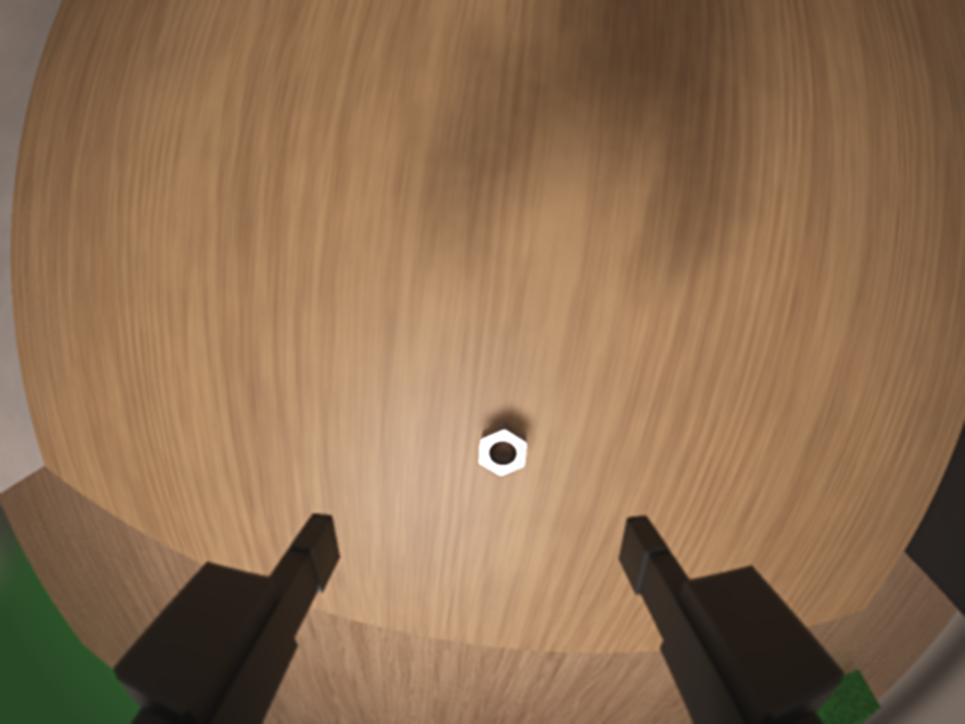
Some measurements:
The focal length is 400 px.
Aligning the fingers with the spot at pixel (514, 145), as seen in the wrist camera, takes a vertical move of 11.7 cm up.
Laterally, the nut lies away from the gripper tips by 0.8 cm to the right.
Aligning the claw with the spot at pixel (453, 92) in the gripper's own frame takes 1.1 cm to the left and 14.2 cm up.
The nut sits 17.3 cm from the camera.
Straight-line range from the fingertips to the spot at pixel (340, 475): 12.6 cm.
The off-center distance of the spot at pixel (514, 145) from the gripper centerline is 1.4 cm to the right.
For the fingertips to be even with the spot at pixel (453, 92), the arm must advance 7.8 cm.
